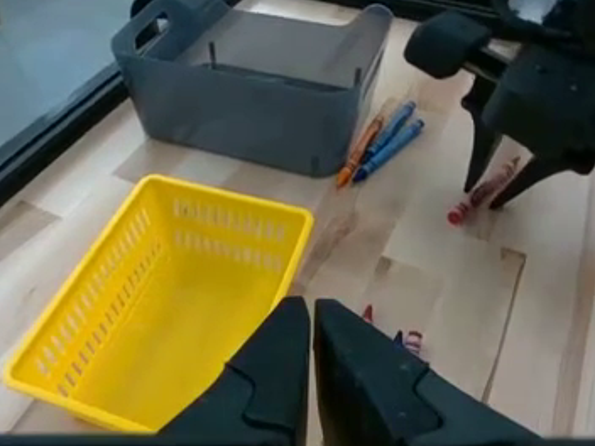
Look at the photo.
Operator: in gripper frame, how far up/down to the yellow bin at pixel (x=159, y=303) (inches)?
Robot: Move 4.3 in down.
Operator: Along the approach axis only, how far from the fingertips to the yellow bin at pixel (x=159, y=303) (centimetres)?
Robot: Close to 21.3 cm.
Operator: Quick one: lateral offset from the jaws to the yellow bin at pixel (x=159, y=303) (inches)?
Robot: 3.0 in to the left, approximately.
